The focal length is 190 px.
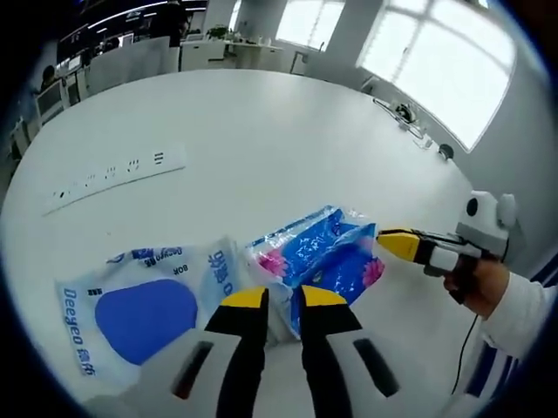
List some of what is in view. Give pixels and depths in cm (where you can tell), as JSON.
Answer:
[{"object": "white table", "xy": [261, 122], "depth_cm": 33.1}, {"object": "long white power strip", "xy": [113, 171]}]

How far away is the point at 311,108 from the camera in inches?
17.82

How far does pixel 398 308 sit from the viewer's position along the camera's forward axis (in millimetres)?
171

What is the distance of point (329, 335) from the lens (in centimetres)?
6.5

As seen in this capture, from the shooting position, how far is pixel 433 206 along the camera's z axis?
346mm

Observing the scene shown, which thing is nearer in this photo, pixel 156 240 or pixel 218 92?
pixel 156 240

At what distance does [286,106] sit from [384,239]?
386mm

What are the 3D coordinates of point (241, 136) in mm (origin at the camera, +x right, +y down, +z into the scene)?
(-70, -119, 286)

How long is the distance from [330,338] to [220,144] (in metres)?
0.275

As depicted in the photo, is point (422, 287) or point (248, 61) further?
point (248, 61)

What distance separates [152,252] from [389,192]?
0.375 meters

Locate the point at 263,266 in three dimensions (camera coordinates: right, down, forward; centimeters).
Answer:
(-1.9, 5.4, 16.4)

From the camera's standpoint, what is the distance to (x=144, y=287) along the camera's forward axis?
0.113 meters

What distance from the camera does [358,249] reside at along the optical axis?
0.188 meters

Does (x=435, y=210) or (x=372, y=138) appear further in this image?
(x=372, y=138)

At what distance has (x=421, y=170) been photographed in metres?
0.458

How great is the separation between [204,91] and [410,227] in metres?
0.566

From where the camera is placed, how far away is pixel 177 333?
0.100 metres
